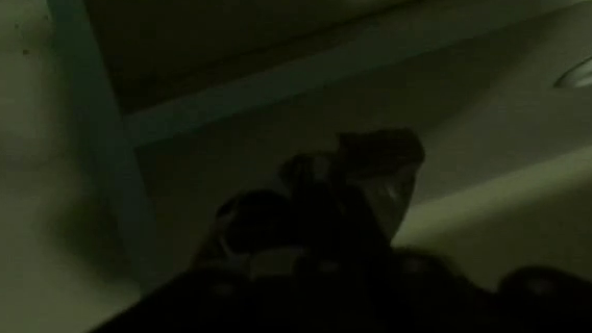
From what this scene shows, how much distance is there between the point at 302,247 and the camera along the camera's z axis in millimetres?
149

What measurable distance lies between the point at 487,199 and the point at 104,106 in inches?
19.08

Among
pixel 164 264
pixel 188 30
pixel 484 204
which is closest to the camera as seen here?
pixel 164 264

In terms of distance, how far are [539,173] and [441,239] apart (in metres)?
0.110

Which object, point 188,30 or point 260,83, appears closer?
point 260,83

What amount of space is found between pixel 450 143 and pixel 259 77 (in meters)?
0.216

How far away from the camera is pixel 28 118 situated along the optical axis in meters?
0.599

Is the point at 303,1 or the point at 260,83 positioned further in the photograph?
the point at 303,1

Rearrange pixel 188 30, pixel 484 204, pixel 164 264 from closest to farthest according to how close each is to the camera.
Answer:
1. pixel 164 264
2. pixel 188 30
3. pixel 484 204

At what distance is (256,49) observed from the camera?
2.138ft

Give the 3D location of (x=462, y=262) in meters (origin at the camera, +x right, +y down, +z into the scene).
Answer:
(0.137, 0.081, 0.673)

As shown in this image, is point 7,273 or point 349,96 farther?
point 7,273

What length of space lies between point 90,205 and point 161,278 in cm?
41.4

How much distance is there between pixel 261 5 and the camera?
59.3 cm

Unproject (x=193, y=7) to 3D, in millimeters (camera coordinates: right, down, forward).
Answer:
(-76, -118, 558)

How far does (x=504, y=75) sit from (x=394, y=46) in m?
0.097

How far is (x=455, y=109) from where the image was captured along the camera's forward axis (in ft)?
1.268

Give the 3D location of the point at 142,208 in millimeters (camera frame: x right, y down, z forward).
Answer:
(-54, 15, 263)

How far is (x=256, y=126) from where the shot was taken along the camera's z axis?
29.0cm

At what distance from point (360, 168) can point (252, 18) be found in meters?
0.446

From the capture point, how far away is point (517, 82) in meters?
0.382

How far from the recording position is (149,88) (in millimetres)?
617

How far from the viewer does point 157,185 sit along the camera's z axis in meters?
0.308
